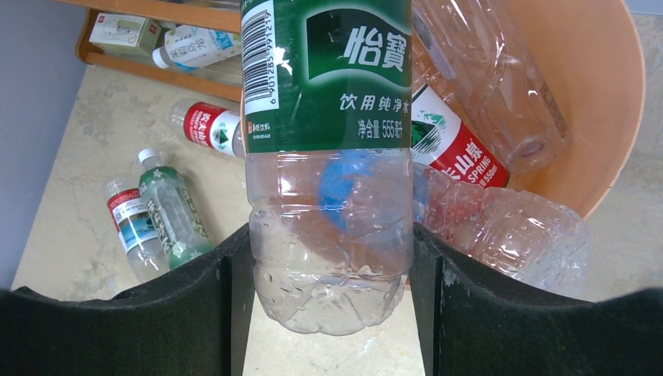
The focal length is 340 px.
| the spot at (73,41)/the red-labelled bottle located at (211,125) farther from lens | the spot at (73,41) |
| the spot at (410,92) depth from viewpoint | 11.8 centimeters |
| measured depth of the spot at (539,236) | 17.5 centimeters |
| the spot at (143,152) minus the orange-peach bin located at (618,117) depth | 33.4 centimeters |
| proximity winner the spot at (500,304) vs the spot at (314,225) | the spot at (500,304) |
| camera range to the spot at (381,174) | 11.0 centimeters |
